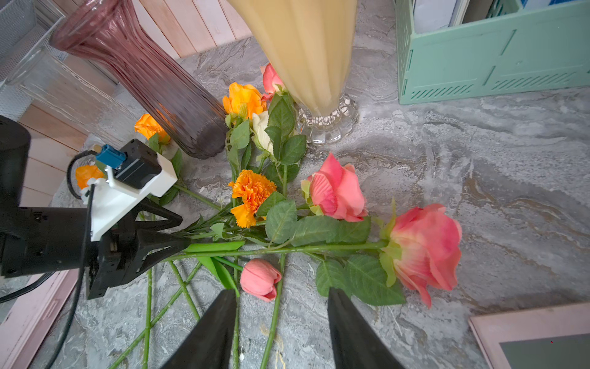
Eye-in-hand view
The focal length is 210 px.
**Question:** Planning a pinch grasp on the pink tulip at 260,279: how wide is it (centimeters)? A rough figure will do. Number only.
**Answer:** 4

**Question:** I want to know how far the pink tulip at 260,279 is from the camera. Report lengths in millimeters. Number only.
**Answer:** 229

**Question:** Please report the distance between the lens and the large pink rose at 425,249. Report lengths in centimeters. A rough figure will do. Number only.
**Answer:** 15

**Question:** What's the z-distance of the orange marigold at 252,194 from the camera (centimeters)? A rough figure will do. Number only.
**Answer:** 24

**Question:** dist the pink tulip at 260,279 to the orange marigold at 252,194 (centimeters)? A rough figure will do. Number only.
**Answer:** 9

